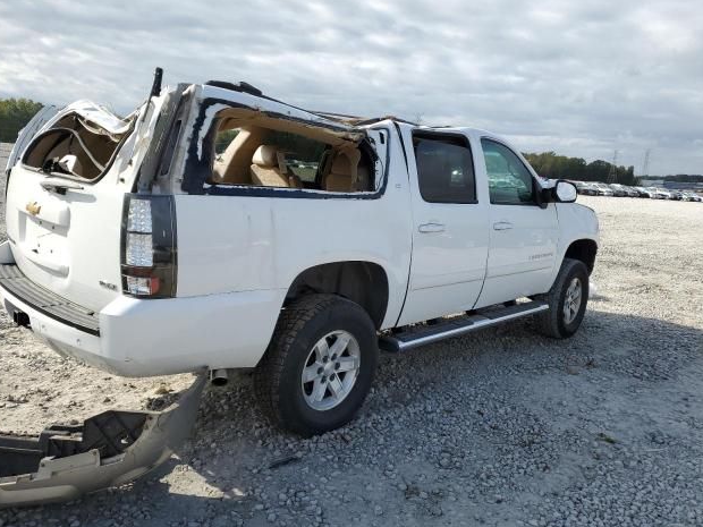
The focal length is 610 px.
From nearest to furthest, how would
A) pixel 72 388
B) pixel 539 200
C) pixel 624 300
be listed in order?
pixel 72 388, pixel 539 200, pixel 624 300

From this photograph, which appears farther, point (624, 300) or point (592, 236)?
point (624, 300)

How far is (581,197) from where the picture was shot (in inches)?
1889

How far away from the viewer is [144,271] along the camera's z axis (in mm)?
2906

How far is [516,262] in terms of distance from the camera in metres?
5.44

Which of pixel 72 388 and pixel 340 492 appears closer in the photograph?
pixel 340 492

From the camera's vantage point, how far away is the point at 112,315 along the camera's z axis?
2.90m

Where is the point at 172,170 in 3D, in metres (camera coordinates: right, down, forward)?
(-0.88, -0.46, 2.98)

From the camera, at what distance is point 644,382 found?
17.6ft

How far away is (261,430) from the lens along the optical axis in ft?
12.8

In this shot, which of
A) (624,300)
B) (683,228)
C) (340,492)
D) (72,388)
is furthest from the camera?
(683,228)

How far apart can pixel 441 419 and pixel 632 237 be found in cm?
1497

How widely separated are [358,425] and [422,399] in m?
0.73

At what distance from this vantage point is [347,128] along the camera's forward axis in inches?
154

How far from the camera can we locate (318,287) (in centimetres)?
406

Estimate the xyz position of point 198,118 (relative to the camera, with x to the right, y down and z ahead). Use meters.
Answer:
(-0.77, -0.74, 3.08)

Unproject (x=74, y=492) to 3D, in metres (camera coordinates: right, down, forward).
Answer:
(-1.29, 1.07, 2.82)

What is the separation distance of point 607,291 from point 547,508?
6528mm

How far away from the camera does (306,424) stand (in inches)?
148

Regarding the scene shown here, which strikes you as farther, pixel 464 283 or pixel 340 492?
pixel 464 283

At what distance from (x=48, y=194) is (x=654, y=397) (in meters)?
4.78

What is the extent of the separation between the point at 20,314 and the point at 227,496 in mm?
1597

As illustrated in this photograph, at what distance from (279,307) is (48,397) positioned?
194 centimetres
